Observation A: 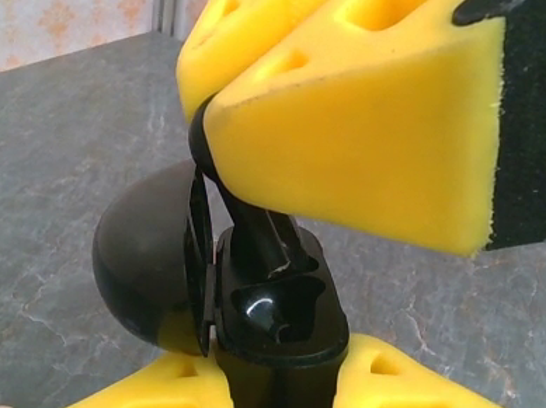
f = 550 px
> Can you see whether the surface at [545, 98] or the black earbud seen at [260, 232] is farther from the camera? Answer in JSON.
{"value": "black earbud seen at [260, 232]"}
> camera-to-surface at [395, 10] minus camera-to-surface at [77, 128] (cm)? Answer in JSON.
{"value_cm": -50.9}
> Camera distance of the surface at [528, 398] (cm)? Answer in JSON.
{"value_cm": 40.1}
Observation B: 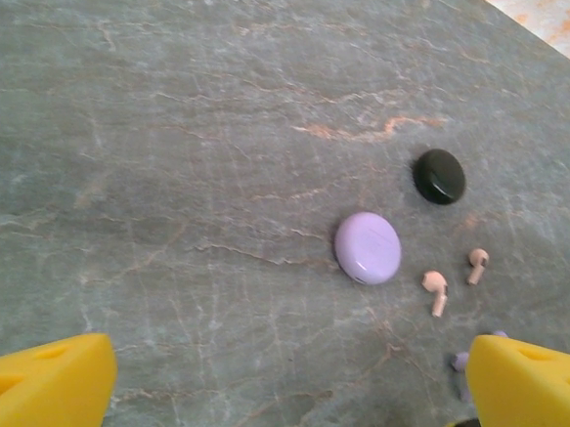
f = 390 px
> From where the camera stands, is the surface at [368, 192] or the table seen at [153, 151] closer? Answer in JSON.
{"value": "table seen at [153, 151]"}
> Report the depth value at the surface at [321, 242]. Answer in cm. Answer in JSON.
{"value_cm": 26.0}
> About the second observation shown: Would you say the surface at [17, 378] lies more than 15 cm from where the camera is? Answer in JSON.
{"value": false}
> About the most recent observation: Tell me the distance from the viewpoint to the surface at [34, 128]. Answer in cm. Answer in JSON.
{"value_cm": 19.8}
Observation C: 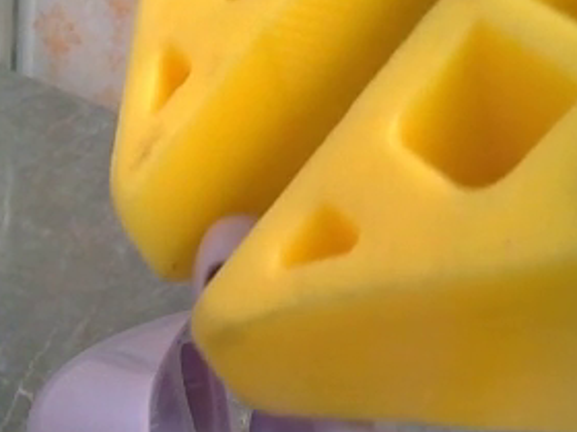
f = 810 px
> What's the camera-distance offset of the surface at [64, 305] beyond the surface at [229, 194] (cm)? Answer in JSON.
{"value_cm": 42.7}
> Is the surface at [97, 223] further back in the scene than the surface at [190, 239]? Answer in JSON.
{"value": true}
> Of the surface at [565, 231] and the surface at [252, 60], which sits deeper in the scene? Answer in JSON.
{"value": "surface at [252, 60]"}
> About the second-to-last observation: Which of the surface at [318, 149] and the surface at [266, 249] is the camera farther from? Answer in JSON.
{"value": "surface at [318, 149]"}
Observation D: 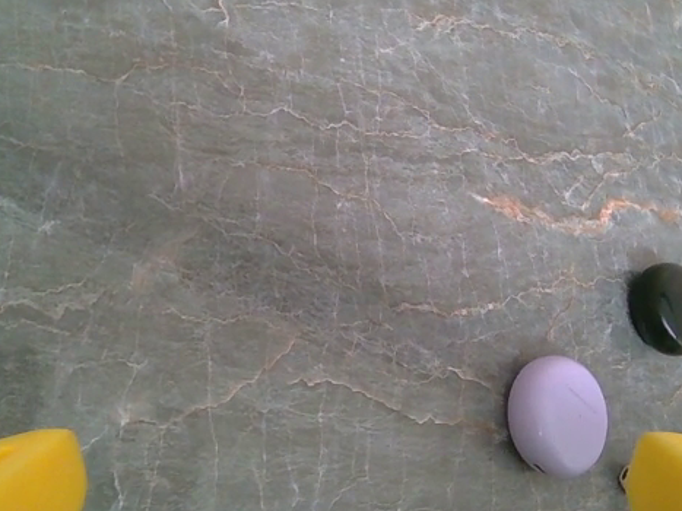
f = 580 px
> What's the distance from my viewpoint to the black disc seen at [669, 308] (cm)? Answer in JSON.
{"value_cm": 28.9}
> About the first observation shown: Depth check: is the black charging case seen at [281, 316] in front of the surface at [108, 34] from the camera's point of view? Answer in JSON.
{"value": true}
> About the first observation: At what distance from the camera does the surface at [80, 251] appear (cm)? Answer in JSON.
{"value_cm": 43.4}
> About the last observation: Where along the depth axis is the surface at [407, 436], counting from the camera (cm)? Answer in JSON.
{"value_cm": 21.4}
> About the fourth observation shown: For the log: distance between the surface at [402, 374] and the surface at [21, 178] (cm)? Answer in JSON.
{"value_cm": 14.3}
